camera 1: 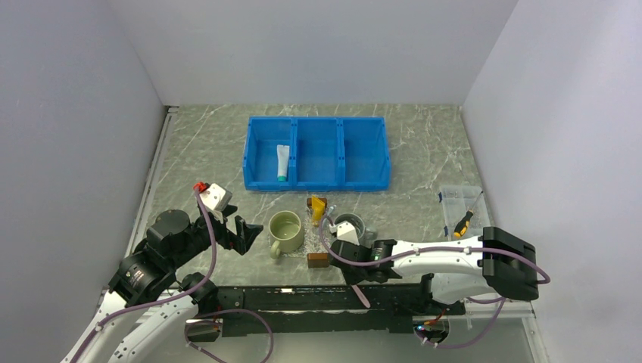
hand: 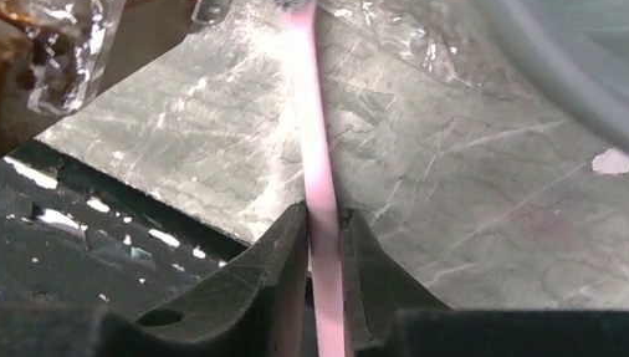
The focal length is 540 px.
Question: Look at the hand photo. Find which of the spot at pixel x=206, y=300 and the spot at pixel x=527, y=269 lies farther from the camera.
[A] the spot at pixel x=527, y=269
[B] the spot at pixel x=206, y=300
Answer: [A]

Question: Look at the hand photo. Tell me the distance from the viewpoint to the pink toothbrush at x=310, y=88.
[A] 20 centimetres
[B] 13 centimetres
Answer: [B]

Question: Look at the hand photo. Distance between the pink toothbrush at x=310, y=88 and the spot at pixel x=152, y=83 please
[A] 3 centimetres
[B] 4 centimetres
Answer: [B]

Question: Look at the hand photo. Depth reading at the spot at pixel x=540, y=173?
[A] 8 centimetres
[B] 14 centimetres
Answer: [B]

